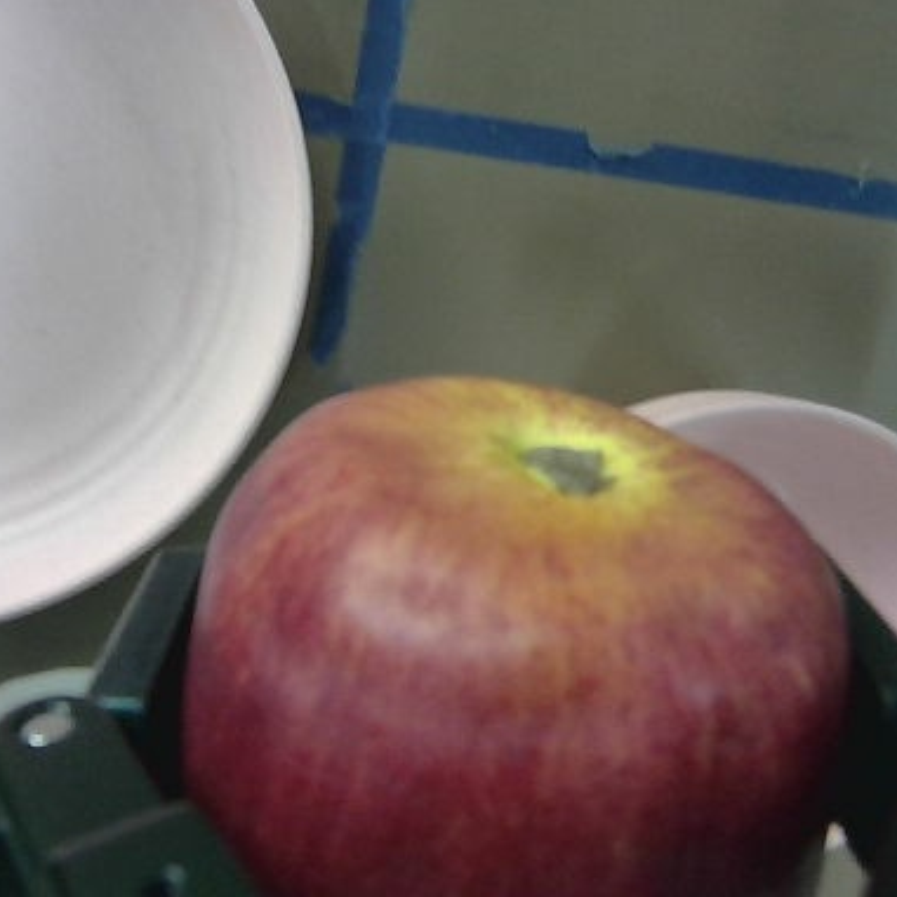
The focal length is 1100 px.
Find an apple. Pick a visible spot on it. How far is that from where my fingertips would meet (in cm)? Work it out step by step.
Where the fingertips would meet: pixel (484, 595), depth ≈ 15.9 cm
Apple: pixel (519, 648), depth ≈ 10.8 cm
Ahead = object depth - fingertip depth = 10.8 - 15.9 = -5.1 cm
Right of the fingertips ≈ 0.0 cm
Down from the fingertips ≈ -0.7 cm
Straight-line distance = √(ahead² + right² + down²) = √((-5.1)² + 0.0² + (-0.7)²) = 5.1 cm
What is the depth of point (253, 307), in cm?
25.9
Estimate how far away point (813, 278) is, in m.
0.288
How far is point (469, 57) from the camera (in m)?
0.268
